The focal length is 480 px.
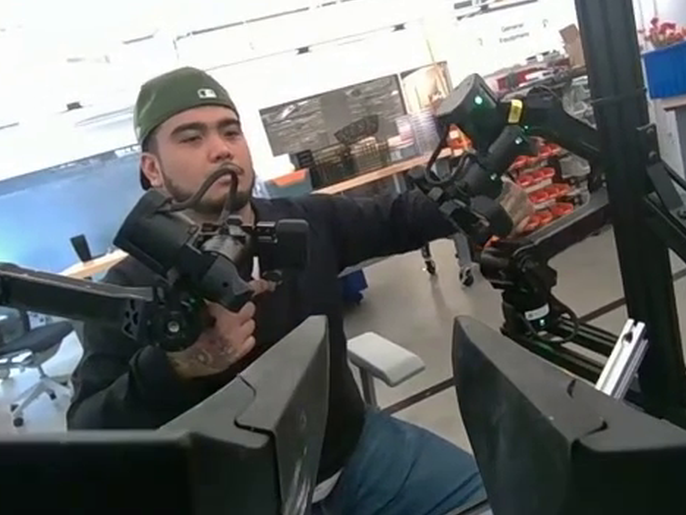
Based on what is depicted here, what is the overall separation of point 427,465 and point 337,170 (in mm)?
2349

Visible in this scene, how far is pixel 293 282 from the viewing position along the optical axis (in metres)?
0.795

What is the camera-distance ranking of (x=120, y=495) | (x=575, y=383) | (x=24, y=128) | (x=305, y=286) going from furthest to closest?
(x=24, y=128)
(x=305, y=286)
(x=575, y=383)
(x=120, y=495)

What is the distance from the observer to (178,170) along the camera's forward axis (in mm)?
762

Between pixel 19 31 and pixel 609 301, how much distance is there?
4.798 metres

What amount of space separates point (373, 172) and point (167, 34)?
2.473 m

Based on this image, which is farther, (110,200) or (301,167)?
(110,200)

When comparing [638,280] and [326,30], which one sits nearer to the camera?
[638,280]

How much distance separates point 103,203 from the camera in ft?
13.584

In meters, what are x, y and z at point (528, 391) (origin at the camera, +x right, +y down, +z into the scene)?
(0.027, 0.020, 0.069)

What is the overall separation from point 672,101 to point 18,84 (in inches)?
180.93

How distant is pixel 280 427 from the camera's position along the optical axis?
0.202 feet

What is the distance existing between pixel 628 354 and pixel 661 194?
0.535 feet

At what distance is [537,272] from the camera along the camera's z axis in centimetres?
67.7

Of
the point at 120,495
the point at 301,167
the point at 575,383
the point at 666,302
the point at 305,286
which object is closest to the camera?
the point at 120,495

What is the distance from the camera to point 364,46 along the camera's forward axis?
14.254 ft

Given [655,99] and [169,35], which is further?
[169,35]

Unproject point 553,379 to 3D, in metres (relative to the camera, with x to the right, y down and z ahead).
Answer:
(0.032, 0.019, 0.072)

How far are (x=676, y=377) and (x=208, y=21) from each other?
4515 mm

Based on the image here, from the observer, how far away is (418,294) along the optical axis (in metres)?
3.689

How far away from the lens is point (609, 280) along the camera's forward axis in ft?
9.448

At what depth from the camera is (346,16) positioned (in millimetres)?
4307

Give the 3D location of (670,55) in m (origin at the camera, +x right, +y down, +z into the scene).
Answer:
(1.360, -0.841, 1.930)
